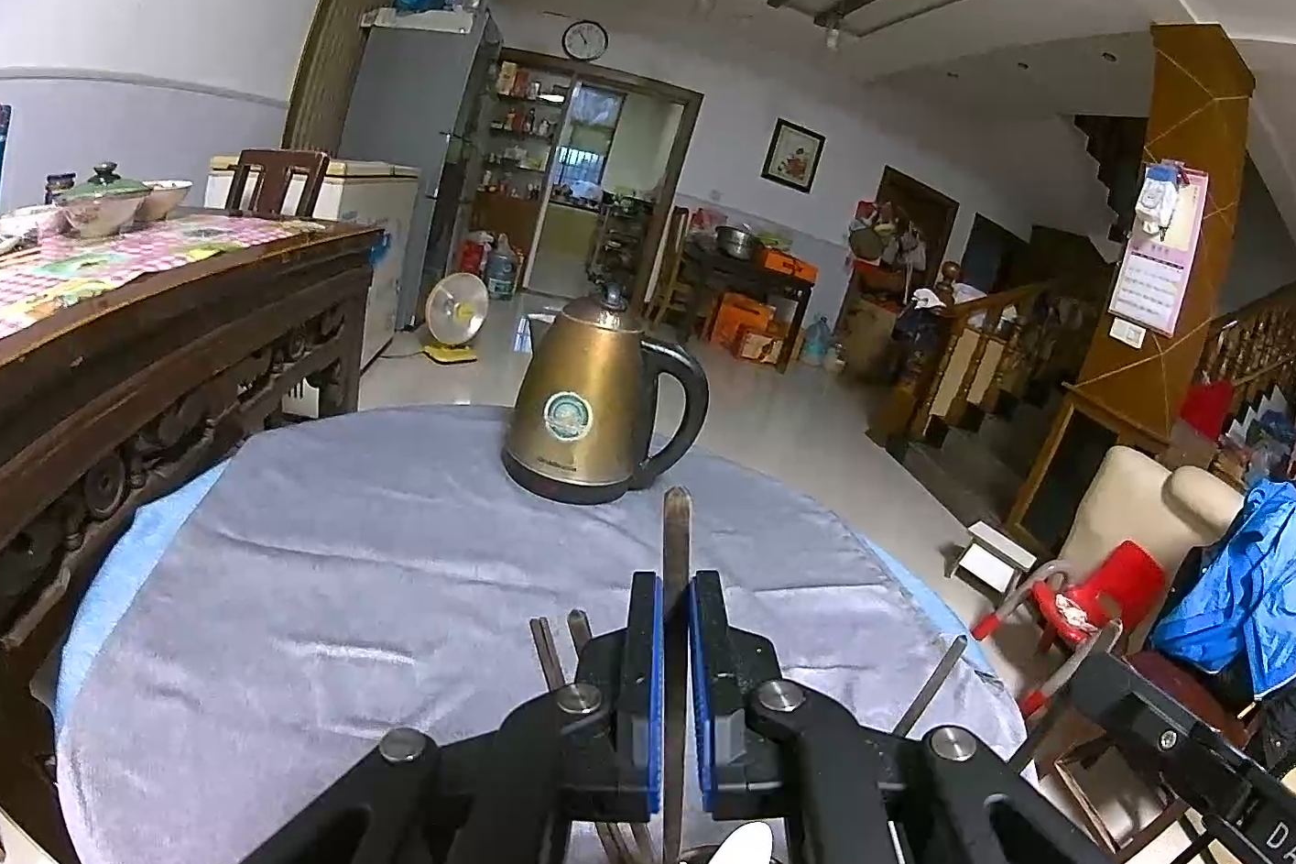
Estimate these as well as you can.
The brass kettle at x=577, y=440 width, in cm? Approximately 20.7 cm.
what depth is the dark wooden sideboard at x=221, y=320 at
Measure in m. Depth: 0.442 m.
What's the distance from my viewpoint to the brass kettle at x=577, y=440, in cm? Its depth is about 59.1 cm.
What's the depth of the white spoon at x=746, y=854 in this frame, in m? Close to 0.175 m.
